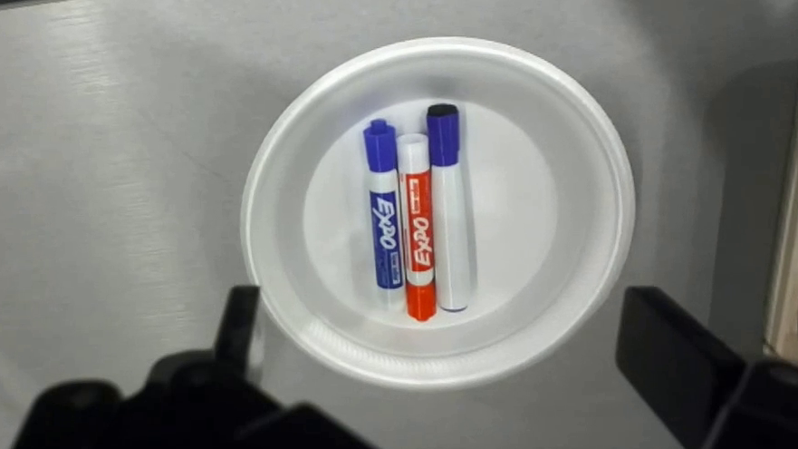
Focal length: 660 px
how far between the white plate at x=545, y=161 and the dark blue cap at x=440, y=113
No need to be exact.

Roughly 7 centimetres in a straight line.

Before the grasp: does the white plate fit within a 40 centimetres grip aperture? Return a boolean.

true

